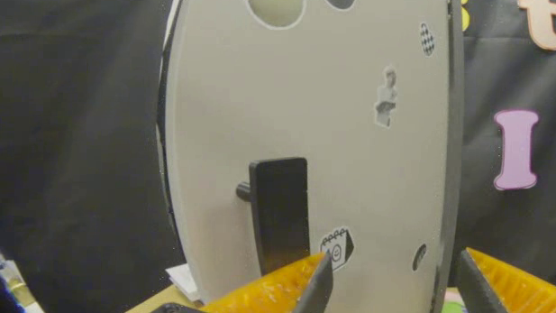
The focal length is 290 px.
Find the depth of the white sheet at pixel (x=186, y=280). I need it in centimeters. Tell me briefly. Answer: 73.7 cm or so.
Where along the depth axis is the spot at (x=158, y=57), counting from the camera? I need it in centimeters. Tell me briefly. Answer: Looks like 109.7 cm.
What's the extra depth of the spot at (x=145, y=53) beyond the spot at (x=539, y=50)? I need it in centimeters. Tell me briefly. Answer: 45.4 cm behind.
Depth-wise, the spot at (x=147, y=53) or the spot at (x=542, y=139): which comes first? Tell me briefly. Answer: It's the spot at (x=542, y=139).
Could you estimate how far the spot at (x=532, y=196) is from the camera? I need it in centimeters. Tell me briefly. Answer: 65.9 cm, roughly.
